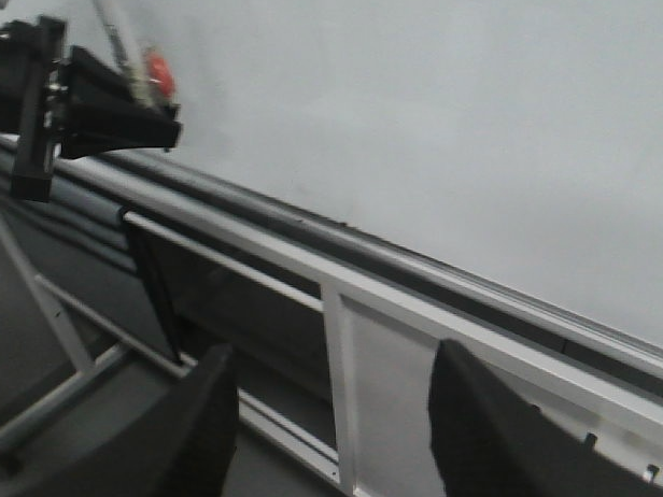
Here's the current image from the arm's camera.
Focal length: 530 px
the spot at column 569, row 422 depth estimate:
38 centimetres
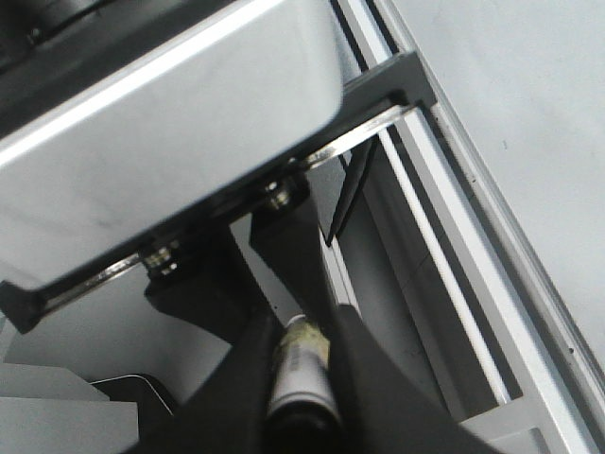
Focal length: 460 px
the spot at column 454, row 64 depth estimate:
34 centimetres
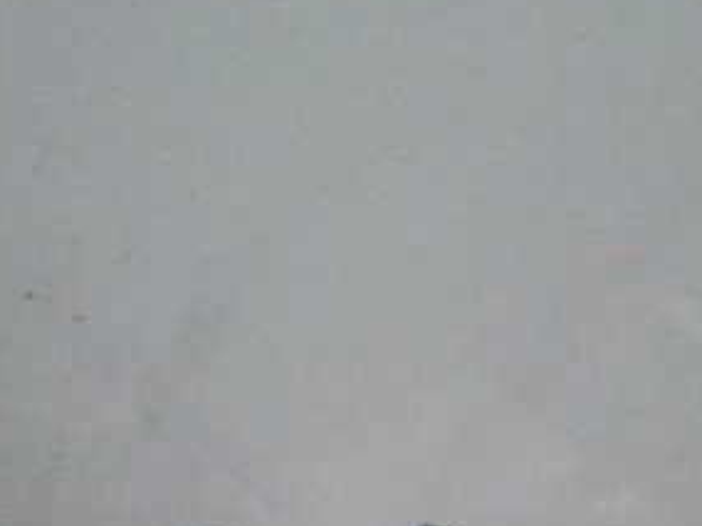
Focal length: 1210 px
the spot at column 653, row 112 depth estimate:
19 centimetres
